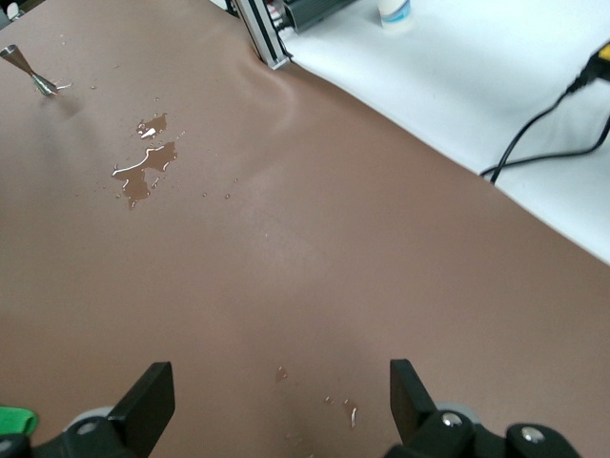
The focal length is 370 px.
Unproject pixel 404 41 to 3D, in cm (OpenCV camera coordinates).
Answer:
(17.7, -34.3, 66.6)

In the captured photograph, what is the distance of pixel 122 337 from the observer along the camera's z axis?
1.681 ft

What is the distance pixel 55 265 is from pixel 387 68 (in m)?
0.668

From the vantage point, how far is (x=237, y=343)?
457mm

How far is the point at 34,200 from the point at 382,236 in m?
0.709

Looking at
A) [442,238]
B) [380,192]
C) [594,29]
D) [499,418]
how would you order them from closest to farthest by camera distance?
[499,418]
[442,238]
[380,192]
[594,29]

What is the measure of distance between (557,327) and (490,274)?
7.9 centimetres

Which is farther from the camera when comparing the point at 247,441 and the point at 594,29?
the point at 594,29

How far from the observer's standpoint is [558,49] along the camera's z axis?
0.551 meters

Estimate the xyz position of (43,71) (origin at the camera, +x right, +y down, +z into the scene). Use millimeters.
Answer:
(-765, -463, 1060)

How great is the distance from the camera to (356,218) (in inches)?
19.54

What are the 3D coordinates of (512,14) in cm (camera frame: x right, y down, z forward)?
(34.7, -36.5, 61.7)

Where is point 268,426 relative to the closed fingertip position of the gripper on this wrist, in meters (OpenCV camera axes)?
(-0.031, 0.152, 0.234)

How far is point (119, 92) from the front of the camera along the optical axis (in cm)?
86.4

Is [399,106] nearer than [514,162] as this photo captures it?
No

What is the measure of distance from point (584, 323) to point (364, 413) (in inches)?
9.23

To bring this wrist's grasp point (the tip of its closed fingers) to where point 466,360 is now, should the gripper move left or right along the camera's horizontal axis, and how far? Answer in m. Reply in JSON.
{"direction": "right", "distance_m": 0.173}

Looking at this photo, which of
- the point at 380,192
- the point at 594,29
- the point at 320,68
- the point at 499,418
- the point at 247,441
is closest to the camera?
the point at 499,418

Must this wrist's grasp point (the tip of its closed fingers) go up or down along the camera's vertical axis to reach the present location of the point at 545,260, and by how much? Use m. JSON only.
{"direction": "up", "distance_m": 0.027}

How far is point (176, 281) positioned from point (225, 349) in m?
0.136

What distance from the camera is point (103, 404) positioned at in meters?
0.468

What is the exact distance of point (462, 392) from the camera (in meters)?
0.360

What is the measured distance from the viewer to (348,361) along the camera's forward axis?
16.02 inches

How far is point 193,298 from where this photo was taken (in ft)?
1.671

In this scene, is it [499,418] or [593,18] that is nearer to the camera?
[499,418]

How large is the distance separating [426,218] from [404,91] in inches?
10.03

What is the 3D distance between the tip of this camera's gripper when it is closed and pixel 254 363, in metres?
0.296
